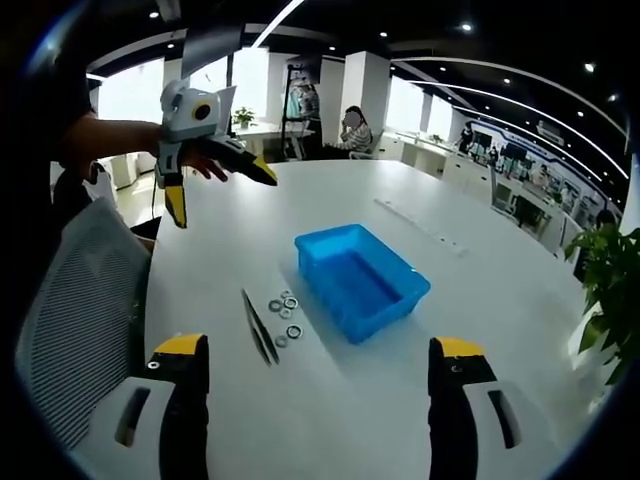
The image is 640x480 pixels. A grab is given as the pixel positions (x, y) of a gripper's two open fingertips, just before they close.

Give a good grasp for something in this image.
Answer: [[383, 307], [403, 330]]

